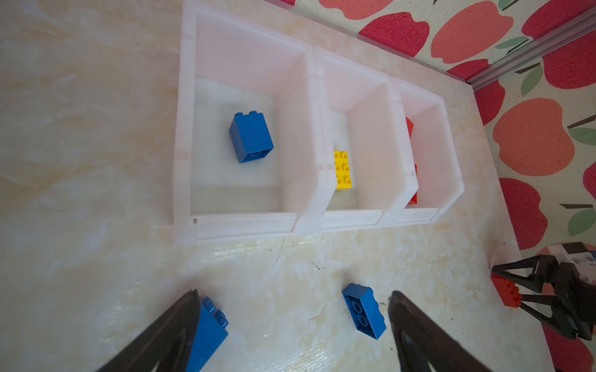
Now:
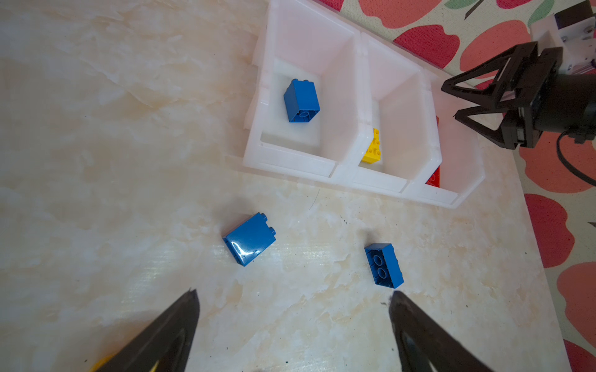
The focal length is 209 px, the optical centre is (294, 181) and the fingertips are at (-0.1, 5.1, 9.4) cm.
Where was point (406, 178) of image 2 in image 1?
[382, 209]
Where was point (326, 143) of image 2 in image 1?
[286, 184]
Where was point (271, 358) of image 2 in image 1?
out of view
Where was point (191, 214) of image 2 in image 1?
[114, 320]
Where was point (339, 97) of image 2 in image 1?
[295, 129]
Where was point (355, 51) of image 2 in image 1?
[308, 73]
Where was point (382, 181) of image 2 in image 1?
[355, 218]
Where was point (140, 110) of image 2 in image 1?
[20, 195]
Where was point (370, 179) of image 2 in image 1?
[340, 219]
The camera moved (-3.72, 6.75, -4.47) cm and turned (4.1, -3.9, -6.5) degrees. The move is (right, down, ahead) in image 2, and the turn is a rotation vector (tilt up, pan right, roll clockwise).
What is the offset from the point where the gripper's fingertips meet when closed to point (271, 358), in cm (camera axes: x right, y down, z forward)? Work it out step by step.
Same point in image 1: out of view, so can't triangulate
Estimated depth ≈ 21.2 cm
Right of the camera ≈ -2.3 cm
Down from the camera ≈ 16.9 cm
From the fingertips = (right, down, depth) − fingertips = (-2.3, 16.9, 21.2) − (-0.1, 5.1, 9.4) = (-2.2, 11.8, 11.8) cm
Would the fingertips close on that exact spot? no
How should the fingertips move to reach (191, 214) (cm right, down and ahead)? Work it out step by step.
Same point in image 1: (114, 320)
Lens distortion: small
Corrected for the turn = (114, 320) rotated by (-4.1, 3.9, 6.5) degrees = (115, 313)
Disparity in y = 313 − 214 = 99 px
Pixels from centre = 313 − 181 = 132 px
Depth = (focal length × move down − pixels from centre × move ahead) ÷ disparity = (209 × 6.75 − 132 × (-4.47)) ÷ 99 = (1410.75 − (-590.04)) ÷ 99 = 2000.79 ÷ 99 = 20.2 cm
Right of the camera ≈ -9.9 cm
Down from the camera ≈ 2.9 cm
From the fingertips = (right, down, depth) − fingertips = (-9.9, 2.9, 20.2) − (-0.1, 5.1, 9.4) = (-9.8, -2.2, 10.8) cm
Would the fingertips close on that exact spot? no
